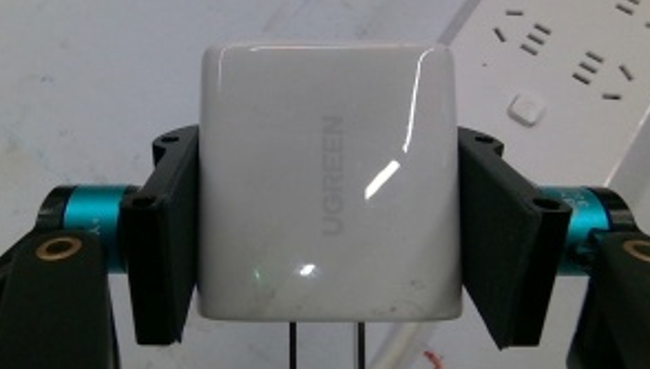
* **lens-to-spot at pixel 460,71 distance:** 9 inches.
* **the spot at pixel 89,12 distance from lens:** 10 inches.
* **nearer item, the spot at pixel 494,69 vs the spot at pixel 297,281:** The spot at pixel 297,281.
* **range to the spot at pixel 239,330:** 9 inches.
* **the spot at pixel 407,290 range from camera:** 4 inches.
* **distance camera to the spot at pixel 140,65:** 10 inches.
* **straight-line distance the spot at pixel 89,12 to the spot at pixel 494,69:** 9 inches.
